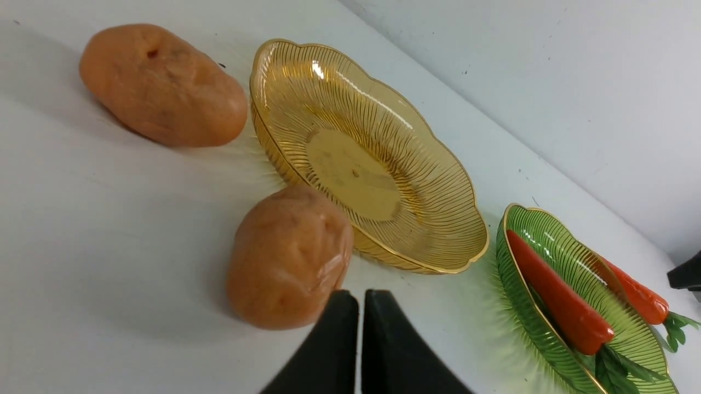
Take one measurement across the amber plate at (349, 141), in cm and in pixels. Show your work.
Real size ≈ 23.7 cm
Edge pixels: (257, 53), (471, 261)
Size in the image = √((471 − 257)² + (261 − 53)²) = 298 px
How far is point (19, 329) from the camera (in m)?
0.20
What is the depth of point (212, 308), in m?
0.26
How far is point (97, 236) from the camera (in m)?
0.24
